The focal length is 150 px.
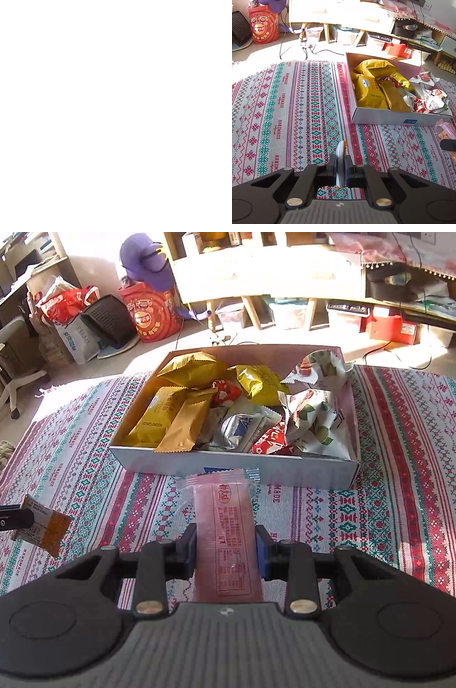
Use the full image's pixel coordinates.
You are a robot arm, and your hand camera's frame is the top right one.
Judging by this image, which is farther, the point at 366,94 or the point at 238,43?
the point at 238,43

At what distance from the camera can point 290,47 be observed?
1031mm

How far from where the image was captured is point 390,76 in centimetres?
36.6

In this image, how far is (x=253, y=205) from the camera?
47 mm

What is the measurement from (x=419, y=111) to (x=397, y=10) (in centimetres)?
99.1

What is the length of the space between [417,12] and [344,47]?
0.700 metres

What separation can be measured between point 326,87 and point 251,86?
0.591 feet

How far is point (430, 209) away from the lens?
1.84 inches

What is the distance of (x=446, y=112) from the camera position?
0.961ft

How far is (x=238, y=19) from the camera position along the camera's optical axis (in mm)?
866

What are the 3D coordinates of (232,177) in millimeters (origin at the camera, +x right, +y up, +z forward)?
(-178, -101, 175)

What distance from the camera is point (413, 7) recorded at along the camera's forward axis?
0.937m

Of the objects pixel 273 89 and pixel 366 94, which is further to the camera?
pixel 273 89

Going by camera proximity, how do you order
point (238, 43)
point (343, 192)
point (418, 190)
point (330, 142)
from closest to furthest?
point (418, 190)
point (343, 192)
point (330, 142)
point (238, 43)

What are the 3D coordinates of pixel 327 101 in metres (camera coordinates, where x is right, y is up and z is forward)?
(-0.035, 0.022, 0.316)

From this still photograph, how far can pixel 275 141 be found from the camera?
23.5 cm

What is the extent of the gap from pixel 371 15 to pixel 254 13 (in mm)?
882
